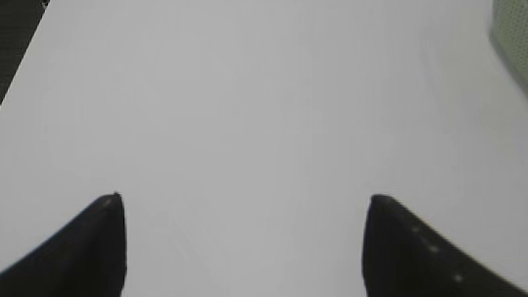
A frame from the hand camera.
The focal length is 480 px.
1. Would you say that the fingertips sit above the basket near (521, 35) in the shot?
No
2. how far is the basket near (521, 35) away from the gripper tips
Roughly 13.3 inches
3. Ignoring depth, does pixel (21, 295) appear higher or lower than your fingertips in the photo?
Lower
